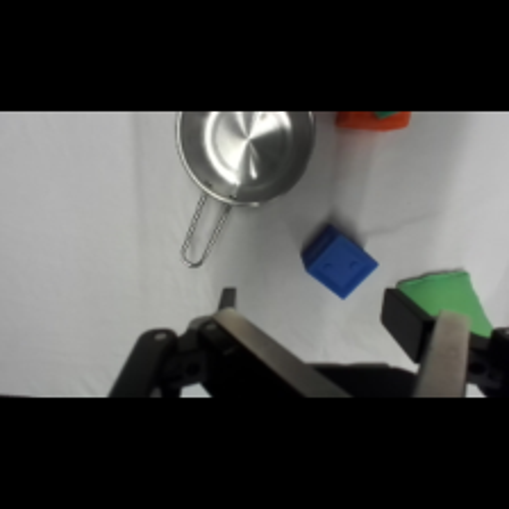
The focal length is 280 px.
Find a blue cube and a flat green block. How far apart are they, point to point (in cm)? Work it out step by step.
Blue cube: at (339, 262), depth ≈ 29.3 cm
Flat green block: at (448, 298), depth ≈ 33.0 cm
Offset across the image ≈ 14.9 cm
Depth offset = 33.0 - 29.3 = 3.7 cm
Total distance = √(offset across the image² + depth offset²) = √(14.9² + 3.7²) = 15.4 cm
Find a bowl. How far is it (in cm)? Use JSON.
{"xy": [246, 153], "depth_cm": 30.5}
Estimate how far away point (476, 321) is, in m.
0.320
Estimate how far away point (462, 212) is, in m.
0.321
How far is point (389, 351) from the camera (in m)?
0.383
